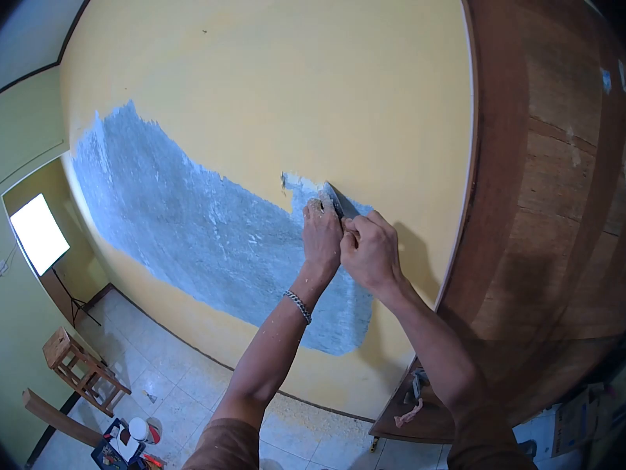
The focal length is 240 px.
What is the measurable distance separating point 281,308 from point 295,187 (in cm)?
25.0

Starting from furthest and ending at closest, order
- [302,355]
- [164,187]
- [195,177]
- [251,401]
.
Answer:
1. [302,355]
2. [164,187]
3. [195,177]
4. [251,401]

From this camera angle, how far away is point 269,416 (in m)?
1.293

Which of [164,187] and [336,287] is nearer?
[336,287]

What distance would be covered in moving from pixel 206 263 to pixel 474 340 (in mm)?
860

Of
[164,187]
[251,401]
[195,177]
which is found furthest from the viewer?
[164,187]

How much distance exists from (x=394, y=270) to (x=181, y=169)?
0.630m

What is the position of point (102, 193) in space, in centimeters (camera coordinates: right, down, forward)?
(-130.7, -26.0, 104.7)

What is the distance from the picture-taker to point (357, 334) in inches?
26.69

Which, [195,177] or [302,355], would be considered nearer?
[195,177]

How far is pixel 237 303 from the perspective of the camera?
2.901 ft

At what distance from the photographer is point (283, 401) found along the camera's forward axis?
1.420 meters

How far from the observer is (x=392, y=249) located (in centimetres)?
30.9

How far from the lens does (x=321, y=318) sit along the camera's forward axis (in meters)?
0.705

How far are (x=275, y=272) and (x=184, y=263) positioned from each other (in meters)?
0.493

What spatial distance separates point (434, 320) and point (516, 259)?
17.4cm

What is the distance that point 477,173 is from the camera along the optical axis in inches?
9.80

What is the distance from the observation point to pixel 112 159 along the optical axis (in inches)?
30.94

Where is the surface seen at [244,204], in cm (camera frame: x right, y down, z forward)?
(-17.1, -7.7, 58.0)

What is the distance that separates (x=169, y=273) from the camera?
104.7 centimetres

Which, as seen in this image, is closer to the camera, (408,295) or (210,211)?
(408,295)

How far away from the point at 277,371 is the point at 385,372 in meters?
0.625

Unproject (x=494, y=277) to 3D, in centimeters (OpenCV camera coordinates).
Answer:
(29.8, 6.8, 30.8)
